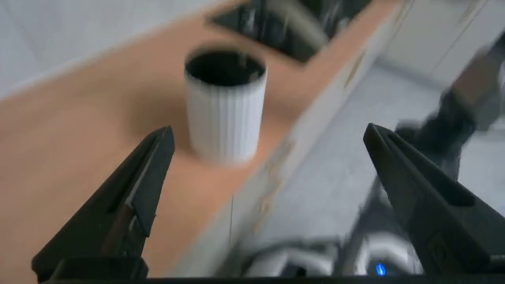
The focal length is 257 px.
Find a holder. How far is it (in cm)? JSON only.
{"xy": [225, 102], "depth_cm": 38.6}
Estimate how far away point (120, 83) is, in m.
0.712
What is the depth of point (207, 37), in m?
0.911
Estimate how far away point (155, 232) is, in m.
0.444
